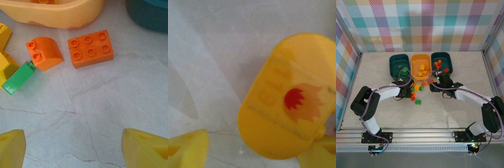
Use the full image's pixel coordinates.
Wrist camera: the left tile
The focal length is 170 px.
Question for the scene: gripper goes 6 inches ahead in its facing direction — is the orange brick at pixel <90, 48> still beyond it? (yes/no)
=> No
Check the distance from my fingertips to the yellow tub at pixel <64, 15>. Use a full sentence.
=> Distance from the claw tips to the yellow tub at pixel <64, 15> is estimated at 12.7 centimetres.
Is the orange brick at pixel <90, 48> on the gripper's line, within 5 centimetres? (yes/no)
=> Yes
